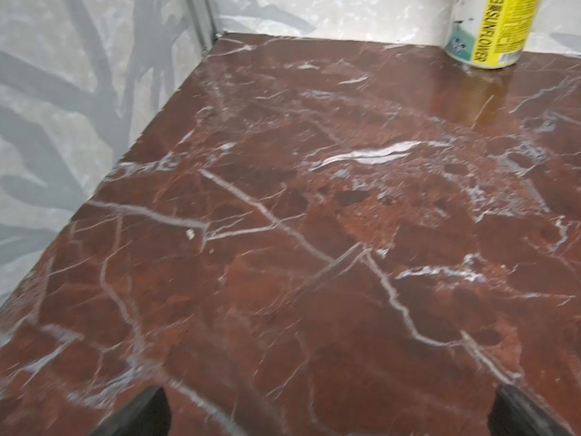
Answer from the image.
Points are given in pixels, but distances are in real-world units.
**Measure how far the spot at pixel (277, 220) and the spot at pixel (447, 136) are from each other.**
About 16.6 cm apart.

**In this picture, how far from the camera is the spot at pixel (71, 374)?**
Maybe 20.0 cm.

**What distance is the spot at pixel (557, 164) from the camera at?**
It's 23.9 cm away.

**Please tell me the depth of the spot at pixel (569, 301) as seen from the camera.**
I'd say 17.8 cm.

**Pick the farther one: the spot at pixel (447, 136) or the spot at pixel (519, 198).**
The spot at pixel (447, 136) lies farther out.

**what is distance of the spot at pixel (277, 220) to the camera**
Maybe 24.5 cm.

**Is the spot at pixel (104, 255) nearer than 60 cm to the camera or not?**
yes

